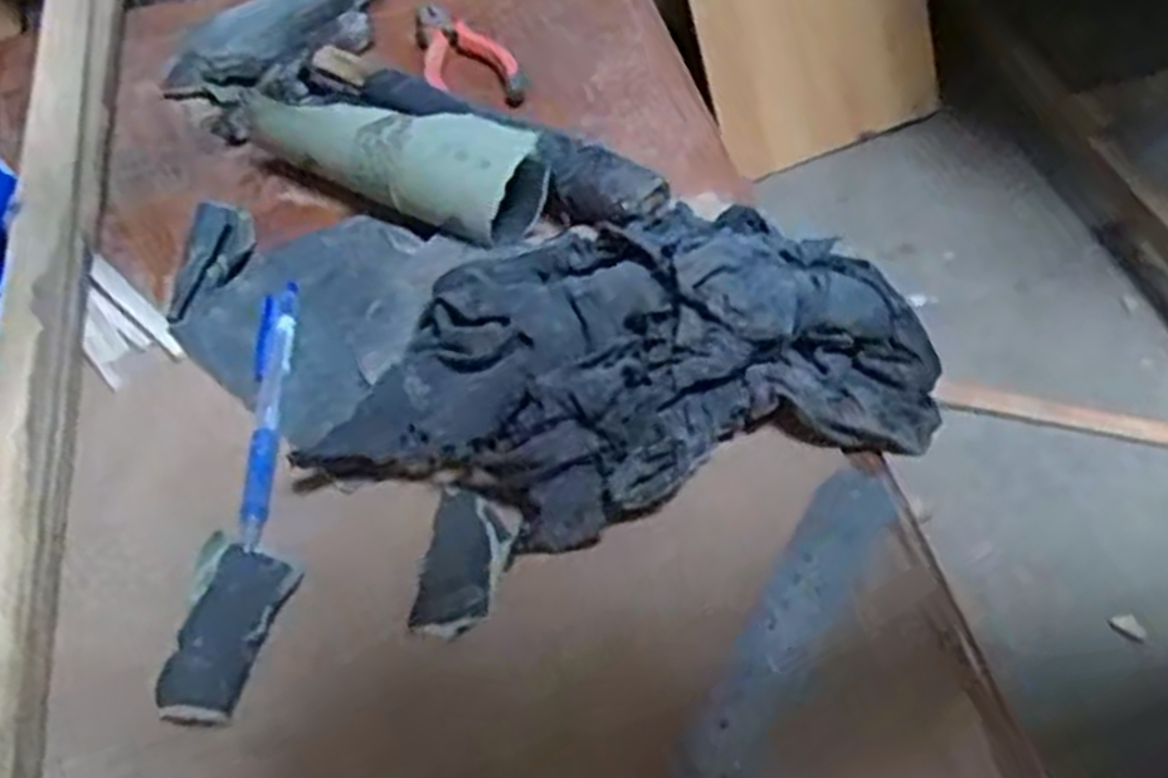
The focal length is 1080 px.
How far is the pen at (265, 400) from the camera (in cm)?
46.4
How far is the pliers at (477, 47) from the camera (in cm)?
63.8
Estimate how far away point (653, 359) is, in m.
0.420
